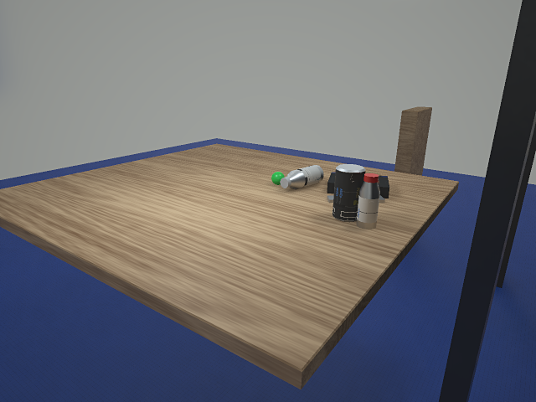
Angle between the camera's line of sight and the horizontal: 19°
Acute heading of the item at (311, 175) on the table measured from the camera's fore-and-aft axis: 44°
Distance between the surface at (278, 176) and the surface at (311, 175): 9.8cm
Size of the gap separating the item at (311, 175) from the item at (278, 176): 1.8cm
